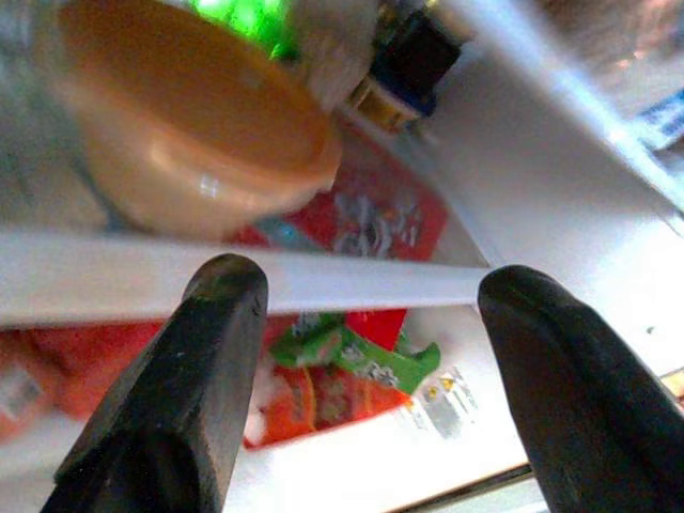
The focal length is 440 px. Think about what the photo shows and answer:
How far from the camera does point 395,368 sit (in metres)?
0.430

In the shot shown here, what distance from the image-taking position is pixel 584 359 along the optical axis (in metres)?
0.066

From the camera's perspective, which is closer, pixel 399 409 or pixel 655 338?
pixel 655 338

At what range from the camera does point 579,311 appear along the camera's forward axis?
75 mm

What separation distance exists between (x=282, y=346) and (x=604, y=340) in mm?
337

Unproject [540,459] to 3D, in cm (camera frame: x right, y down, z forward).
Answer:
(3.5, 3.7, 7.8)

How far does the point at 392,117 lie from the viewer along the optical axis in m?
0.490

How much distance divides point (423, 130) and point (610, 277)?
0.274m

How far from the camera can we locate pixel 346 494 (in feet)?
1.979

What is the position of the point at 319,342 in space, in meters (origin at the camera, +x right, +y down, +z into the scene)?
(-0.024, 0.080, 0.397)

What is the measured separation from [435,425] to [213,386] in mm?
504

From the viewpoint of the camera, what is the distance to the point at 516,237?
46.1 centimetres

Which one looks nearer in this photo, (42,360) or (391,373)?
(42,360)

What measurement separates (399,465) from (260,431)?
228 millimetres

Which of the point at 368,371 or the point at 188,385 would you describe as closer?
the point at 188,385

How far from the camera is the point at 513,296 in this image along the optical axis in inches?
3.48

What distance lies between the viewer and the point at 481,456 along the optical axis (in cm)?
48.2
